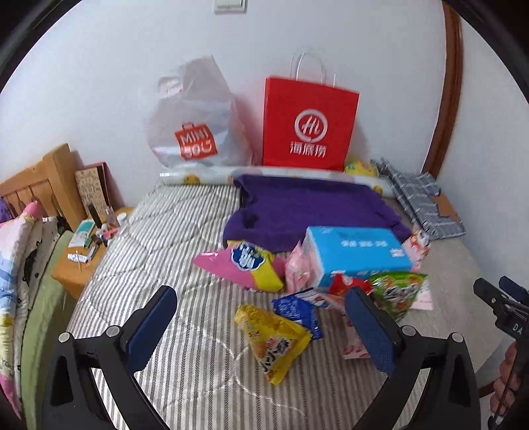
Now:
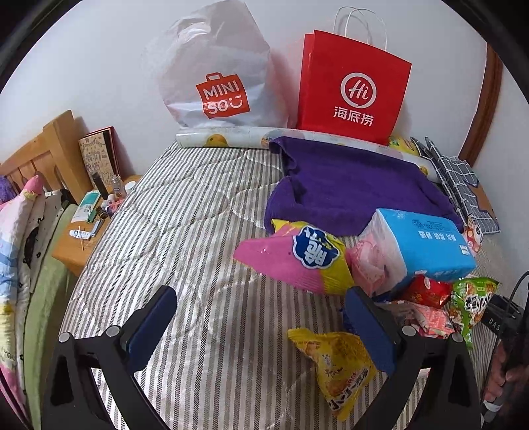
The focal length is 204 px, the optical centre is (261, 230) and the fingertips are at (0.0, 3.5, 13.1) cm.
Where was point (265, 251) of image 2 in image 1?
[214, 260]
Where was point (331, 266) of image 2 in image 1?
[258, 268]
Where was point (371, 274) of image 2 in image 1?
[296, 275]
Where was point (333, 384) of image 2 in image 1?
[256, 347]
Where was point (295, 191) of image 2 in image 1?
[246, 219]
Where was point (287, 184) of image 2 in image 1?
[238, 214]
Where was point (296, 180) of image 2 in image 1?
[250, 210]
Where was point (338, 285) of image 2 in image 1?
[266, 282]
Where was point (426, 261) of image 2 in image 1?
[345, 263]
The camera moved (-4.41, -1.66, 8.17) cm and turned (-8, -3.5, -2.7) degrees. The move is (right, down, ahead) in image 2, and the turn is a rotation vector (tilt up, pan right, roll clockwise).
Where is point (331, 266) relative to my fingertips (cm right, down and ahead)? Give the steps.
Match in image 1: (258, 268)
Lens distortion: small
With the camera's turn undone = (258, 268) rotated by (8, 3.5, 2.7) degrees = (269, 239)
Shift in x = 269 − 331 = -62 px
Pixels from centre = 269 − 261 = 8 px
Depth = (focal length × move right − pixels from centre × move ahead) ÷ shift = (204 × (-4.41) − 8 × 8.17) ÷ (-62) = (-899.64 − 65.36) ÷ (-62) = -965 ÷ (-62) = 15.6 cm
Right of the camera ≈ 5.7 cm
Down from the camera ≈ 2.9 cm
Offset = (right, down, depth) − fingertips = (5.7, 2.9, 15.6) − (0.0, 3.5, 13.1) = (5.7, -0.6, 2.5) cm
If I closed now, would that point be between the fingertips? no
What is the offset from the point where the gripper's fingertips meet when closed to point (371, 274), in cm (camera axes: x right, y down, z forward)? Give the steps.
Match in image 1: (296, 275)
Lens distortion: too large to triangulate
Depth ≈ 16.1 cm
Right of the camera ≈ 9.9 cm
Down from the camera ≈ 4.0 cm
Offset = (right, down, depth) − fingertips = (9.9, 4.0, 16.1) − (0.0, 3.5, 13.1) = (9.9, 0.5, 3.0) cm
If I closed now, would that point be between the fingertips? no
